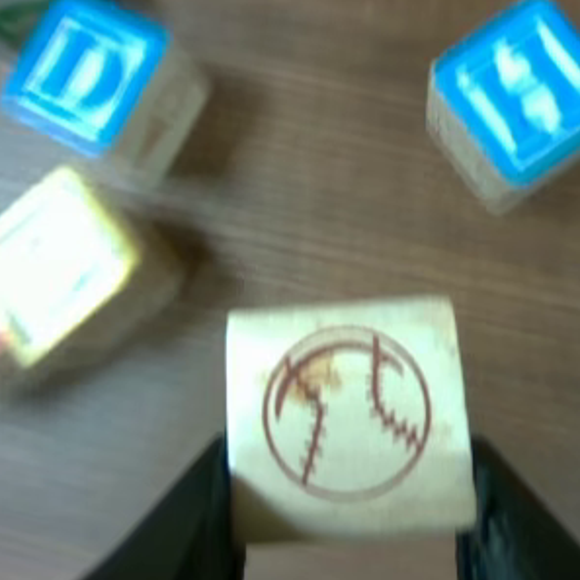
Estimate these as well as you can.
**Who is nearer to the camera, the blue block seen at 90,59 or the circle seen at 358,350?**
the circle

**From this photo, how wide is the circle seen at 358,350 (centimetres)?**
2.2 cm

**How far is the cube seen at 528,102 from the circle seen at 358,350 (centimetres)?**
7.3 cm

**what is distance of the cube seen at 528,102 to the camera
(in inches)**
5.2 in

